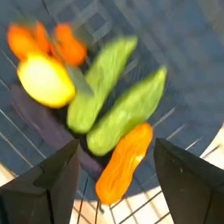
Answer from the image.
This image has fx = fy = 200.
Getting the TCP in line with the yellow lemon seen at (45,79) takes 6.6 centimetres left and 1.3 centimetres up.
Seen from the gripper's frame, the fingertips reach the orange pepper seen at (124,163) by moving 2.1 centimetres right, 9.0 centimetres down and 11.5 centimetres forward.
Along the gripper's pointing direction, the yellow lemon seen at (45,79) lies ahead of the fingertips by 11.7 centimetres.
